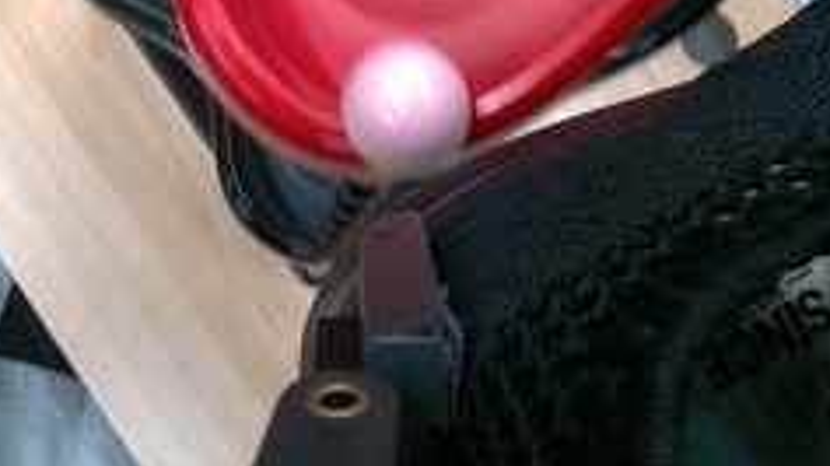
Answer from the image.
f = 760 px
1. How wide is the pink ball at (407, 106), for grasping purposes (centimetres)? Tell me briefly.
Maybe 3.3 cm.
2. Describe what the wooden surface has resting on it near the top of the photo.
A red dish-like object and some black items are on the wooden surface.
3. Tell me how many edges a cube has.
A cube has twelve edges.
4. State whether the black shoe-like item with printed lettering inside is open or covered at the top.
It is open, with the printed lettering inside showing.
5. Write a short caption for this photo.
Pink ball by a red dish and black shoe
